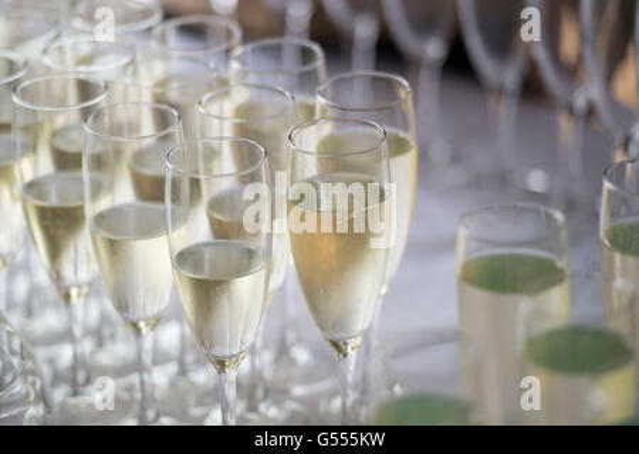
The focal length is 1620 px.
Q1. Which one is deeper in the image, the rim of glass at (511, 207) or the glass stem at (371, 352)?
A1. the glass stem

Q2. Could you tell me the width of the glass stem at (371, 352)?
A2. 0.007m

Q3. Give the depth of the sparkling wine in glass at (220, 248) relative to the camera.
A3. 0.794m

Q4. Jaw opening for the sparkling wine in glass at (220, 248)?
A4. 0.047m

Q5. Work out how far the glass stem at (371, 352) is from the rim of glass at (511, 207).
A5. 0.164m

